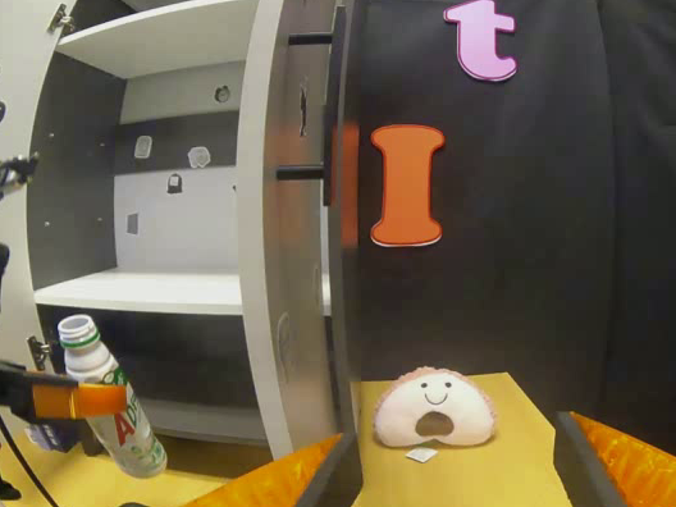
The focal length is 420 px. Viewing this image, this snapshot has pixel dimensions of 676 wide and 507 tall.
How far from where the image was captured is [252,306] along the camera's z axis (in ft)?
0.660

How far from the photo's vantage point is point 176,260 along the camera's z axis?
2.508 ft

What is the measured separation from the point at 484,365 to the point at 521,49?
3.055 ft

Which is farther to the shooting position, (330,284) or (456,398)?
(456,398)

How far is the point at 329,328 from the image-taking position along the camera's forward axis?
0.466m

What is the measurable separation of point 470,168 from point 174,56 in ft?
2.280

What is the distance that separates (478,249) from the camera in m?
0.902

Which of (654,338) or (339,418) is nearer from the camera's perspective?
(339,418)

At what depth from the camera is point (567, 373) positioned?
2.971 ft

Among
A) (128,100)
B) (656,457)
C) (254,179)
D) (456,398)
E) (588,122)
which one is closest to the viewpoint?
(656,457)

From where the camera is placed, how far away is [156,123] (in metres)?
0.732

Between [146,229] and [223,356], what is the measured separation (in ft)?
1.078

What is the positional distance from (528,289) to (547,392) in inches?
13.34

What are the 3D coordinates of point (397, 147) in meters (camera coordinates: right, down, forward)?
(0.126, -0.271, 0.882)

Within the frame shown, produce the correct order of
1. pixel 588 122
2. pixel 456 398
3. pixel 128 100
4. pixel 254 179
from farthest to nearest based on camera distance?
pixel 588 122
pixel 128 100
pixel 456 398
pixel 254 179

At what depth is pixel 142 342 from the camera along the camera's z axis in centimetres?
81.0

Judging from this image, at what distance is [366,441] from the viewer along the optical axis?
2.247 ft

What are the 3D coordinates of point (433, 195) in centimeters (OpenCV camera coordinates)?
(21.3, -15.1, 89.5)

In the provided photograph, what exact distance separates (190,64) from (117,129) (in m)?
0.213

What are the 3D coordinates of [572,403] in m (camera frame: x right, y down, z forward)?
(0.624, 0.484, 0.913)

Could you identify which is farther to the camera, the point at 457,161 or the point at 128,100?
the point at 457,161

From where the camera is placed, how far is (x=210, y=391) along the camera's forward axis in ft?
2.206

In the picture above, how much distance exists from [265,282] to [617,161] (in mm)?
1045
